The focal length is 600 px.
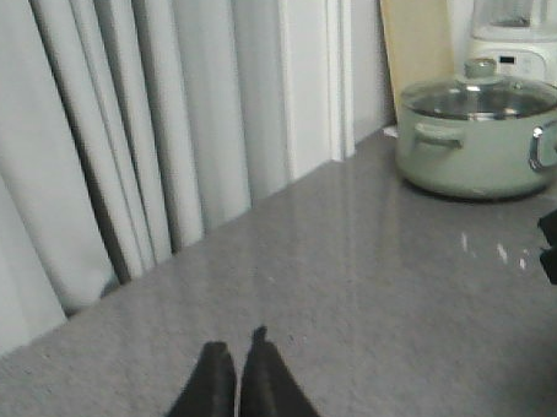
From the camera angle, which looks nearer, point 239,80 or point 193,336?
point 193,336

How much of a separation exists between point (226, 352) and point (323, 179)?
37.84 inches

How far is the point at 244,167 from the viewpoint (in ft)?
3.147

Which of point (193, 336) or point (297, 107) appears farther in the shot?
point (297, 107)

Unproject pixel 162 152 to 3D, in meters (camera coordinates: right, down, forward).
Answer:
(-0.162, -0.078, 0.837)

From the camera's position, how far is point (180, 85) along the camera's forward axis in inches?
32.09

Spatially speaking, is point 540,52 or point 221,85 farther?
point 540,52

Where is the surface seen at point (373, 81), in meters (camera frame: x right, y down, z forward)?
(0.189, -0.253, 1.228)

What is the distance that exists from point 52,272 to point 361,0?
73.8cm

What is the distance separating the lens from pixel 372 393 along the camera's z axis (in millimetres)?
584

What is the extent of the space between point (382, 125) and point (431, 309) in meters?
0.659

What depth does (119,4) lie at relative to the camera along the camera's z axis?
0.719 metres

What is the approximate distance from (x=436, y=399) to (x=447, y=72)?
0.971 m

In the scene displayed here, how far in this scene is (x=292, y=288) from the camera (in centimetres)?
75.2

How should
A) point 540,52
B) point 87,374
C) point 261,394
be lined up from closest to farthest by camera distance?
point 261,394 → point 87,374 → point 540,52

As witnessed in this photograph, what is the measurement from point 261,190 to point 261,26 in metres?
0.264

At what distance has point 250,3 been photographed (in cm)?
90.5

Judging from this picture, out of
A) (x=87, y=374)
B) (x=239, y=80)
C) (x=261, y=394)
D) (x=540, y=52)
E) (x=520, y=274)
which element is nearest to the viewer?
(x=261, y=394)

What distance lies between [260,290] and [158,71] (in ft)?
1.025

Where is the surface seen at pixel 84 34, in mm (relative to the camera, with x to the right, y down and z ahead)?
(-225, -201, 691)

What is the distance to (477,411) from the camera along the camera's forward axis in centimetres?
55.9

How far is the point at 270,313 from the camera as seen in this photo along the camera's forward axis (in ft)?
2.325

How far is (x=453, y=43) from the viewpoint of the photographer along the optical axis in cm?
140.6
